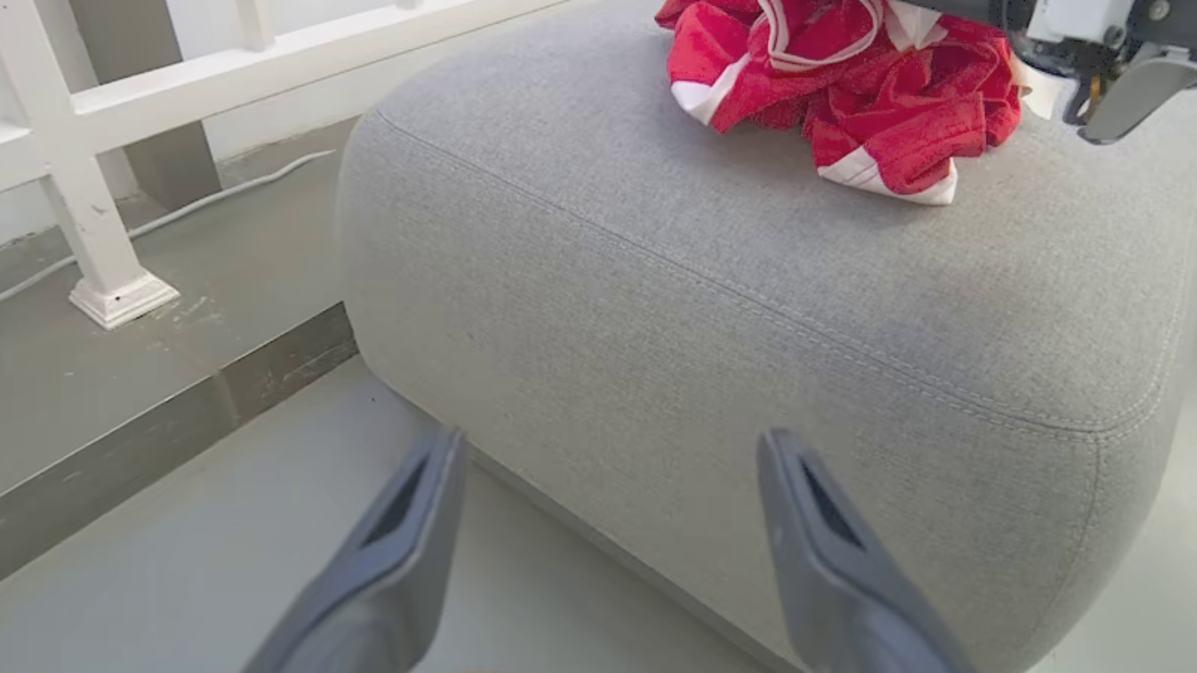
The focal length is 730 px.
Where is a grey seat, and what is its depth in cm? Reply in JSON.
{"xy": [765, 317], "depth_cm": 36.7}
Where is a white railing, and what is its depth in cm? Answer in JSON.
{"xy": [78, 121], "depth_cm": 57.4}
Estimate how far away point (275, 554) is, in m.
0.601
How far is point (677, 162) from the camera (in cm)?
41.5
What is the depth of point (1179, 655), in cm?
60.3
